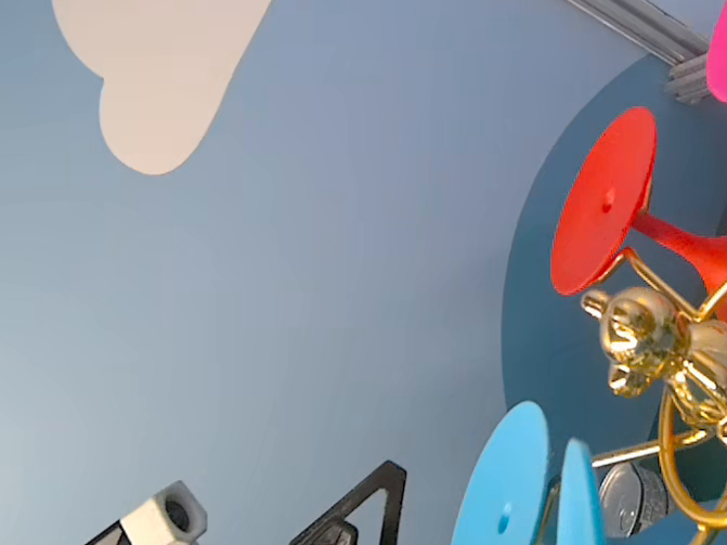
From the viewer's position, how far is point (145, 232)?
748 millimetres

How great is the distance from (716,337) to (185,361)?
2.098ft

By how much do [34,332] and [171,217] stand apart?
5.45 inches

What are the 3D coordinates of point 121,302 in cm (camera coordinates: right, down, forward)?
(-19.7, 2.2, 75.0)

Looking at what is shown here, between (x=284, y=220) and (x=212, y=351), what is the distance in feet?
0.42

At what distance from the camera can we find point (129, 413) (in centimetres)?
75.5

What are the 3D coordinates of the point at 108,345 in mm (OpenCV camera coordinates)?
(-206, 57, 751)

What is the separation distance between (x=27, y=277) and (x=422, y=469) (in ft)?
1.26

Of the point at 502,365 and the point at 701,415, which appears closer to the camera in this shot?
the point at 701,415

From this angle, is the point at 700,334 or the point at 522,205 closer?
the point at 700,334

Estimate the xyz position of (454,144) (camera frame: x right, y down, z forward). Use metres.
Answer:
(0.098, -0.126, 0.766)

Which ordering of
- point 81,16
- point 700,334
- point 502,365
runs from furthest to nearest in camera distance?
point 502,365 > point 81,16 > point 700,334

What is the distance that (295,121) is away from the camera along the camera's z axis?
2.470 feet

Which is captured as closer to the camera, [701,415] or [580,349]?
[701,415]

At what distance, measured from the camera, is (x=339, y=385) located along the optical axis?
0.77 metres

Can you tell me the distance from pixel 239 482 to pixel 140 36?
0.39 meters

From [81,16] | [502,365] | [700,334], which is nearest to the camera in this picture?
[700,334]

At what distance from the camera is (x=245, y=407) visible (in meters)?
0.77

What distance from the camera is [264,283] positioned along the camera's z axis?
759mm

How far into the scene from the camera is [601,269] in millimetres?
257

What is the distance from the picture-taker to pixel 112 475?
0.76m

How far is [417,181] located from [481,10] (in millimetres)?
183

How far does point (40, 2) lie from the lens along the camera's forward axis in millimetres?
731
